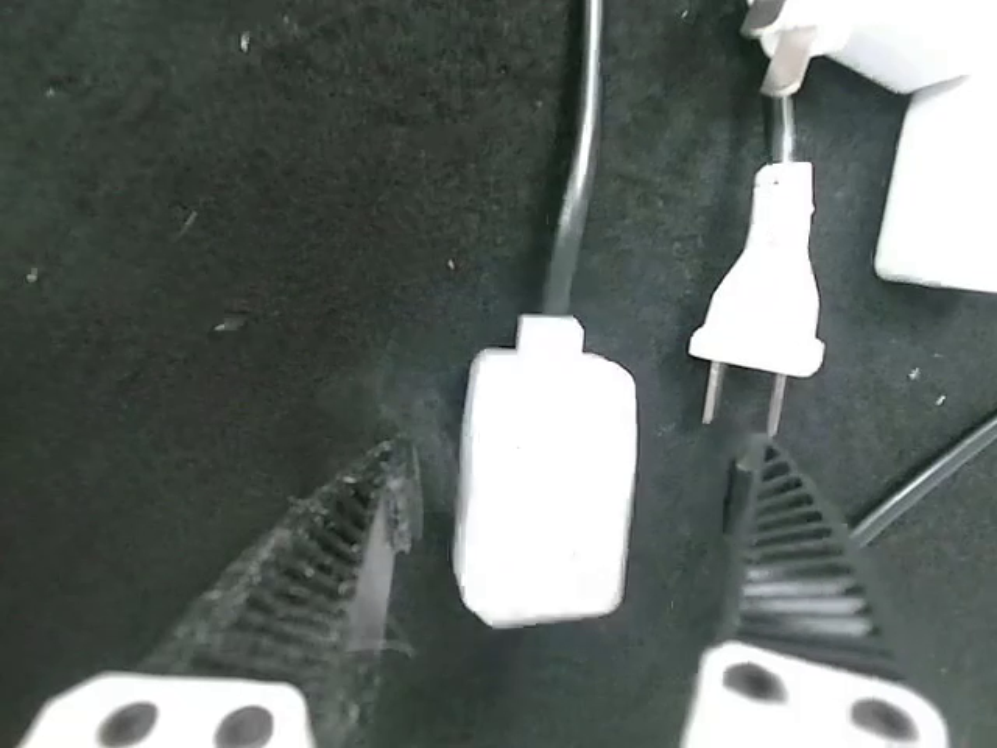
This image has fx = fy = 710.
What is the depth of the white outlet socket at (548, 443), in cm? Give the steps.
True span ≈ 5.4 cm
Endpoints: (536, 622), (558, 317)
Span in pixels = √((558 − 536)² + (622 − 317)²) = 306 px
Distance = focal length × true span / span in pixels = 710 × 5.4 / 306 = 12.5 cm
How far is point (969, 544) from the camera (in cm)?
17.9
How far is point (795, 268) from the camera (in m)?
0.14
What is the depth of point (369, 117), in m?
0.13
